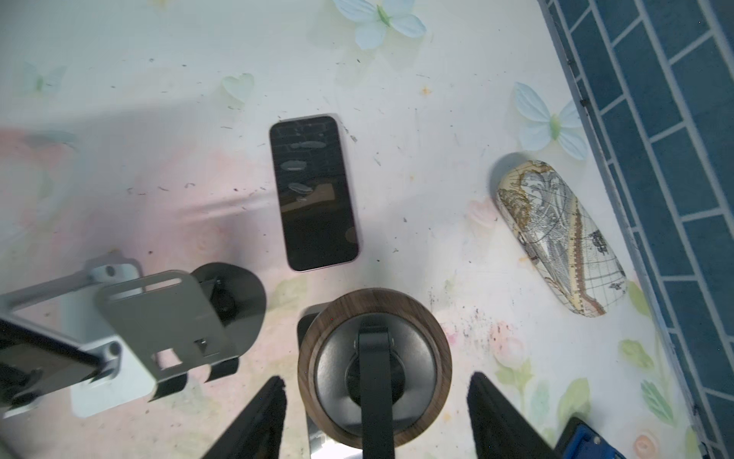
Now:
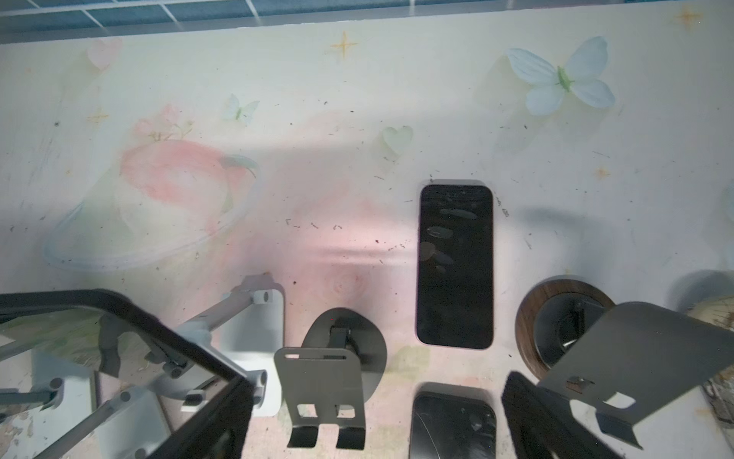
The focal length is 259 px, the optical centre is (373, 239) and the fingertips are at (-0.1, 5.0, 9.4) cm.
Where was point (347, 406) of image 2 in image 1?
[208, 338]
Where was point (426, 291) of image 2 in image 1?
[290, 223]
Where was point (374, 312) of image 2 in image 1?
[245, 258]
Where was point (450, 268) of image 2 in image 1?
[309, 196]
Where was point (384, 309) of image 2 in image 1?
[255, 252]
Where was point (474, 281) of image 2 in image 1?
[333, 203]
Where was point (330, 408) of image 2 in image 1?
[191, 347]
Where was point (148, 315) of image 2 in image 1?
out of view
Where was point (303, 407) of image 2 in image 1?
[161, 357]
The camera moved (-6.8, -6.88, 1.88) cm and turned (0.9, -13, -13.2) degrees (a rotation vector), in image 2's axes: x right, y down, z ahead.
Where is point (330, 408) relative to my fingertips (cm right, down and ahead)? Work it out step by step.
Match in image 1: (191, 347)
Lens distortion: small
Without the rotation = (191, 347) rotated by (-0.9, 13, 13.2) degrees = (250, 305)
Disparity in y = 305 - 408 = -103 px
Pixels from centre = 305 - 239 = 66 px
Depth = (focal length * move down - pixels from centre * move ahead) / disparity = (259 * (-6.88) - 66 * 1.88) / (-103) = (-1781.92 - 124.08) / (-103) = -1906 / (-103) = 18.5 cm
Right of the camera ≈ -3.1 cm
Down from the camera ≈ 11.3 cm
From the fingertips = (right, down, depth) - fingertips = (-3.1, 11.3, 18.5) - (-0.1, 5.0, 9.4) = (-3.0, 6.3, 9.1) cm
If I closed now, would that point be between the fingertips? no
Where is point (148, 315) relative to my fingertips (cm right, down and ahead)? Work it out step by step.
Match in image 1: out of view, so can't triangulate
Estimated depth ≈ 12.1 cm
Right of the camera ≈ -10.6 cm
Down from the camera ≈ 3.3 cm
From the fingertips = (right, down, depth) - fingertips = (-10.6, 3.3, 12.1) - (-0.1, 5.0, 9.4) = (-10.5, -1.7, 2.7) cm
If I closed now, would that point be between the fingertips? no
